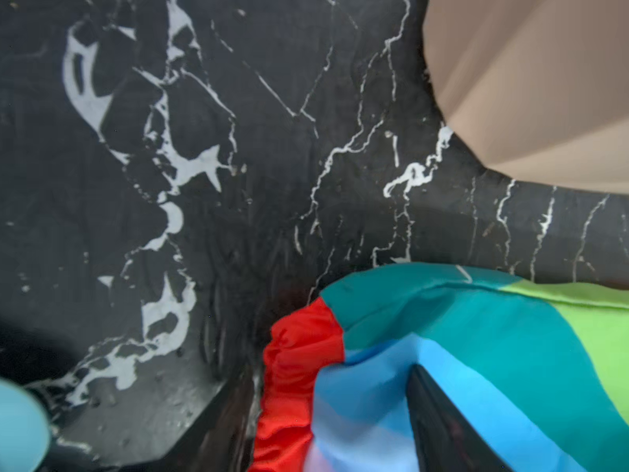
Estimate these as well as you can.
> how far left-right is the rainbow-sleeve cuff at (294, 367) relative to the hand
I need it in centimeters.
Left 1.2 cm.
